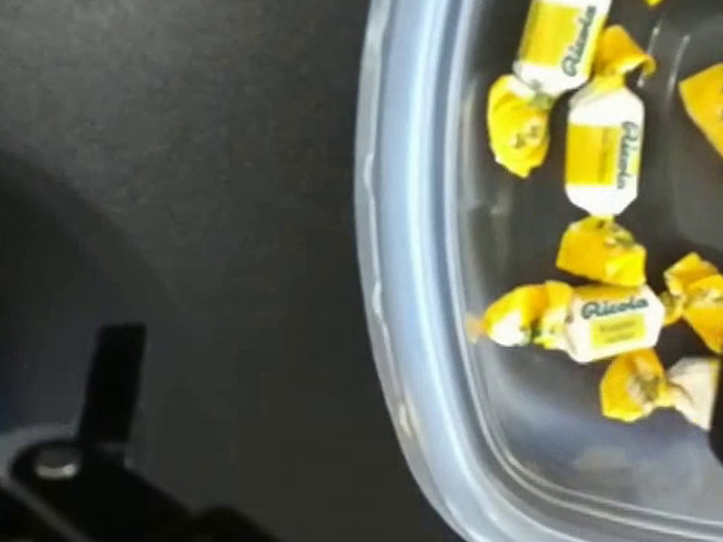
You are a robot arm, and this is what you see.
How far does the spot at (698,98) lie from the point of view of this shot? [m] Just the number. 0.223
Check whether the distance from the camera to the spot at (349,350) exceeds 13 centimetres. Yes
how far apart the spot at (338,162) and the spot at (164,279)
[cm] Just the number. 5.1
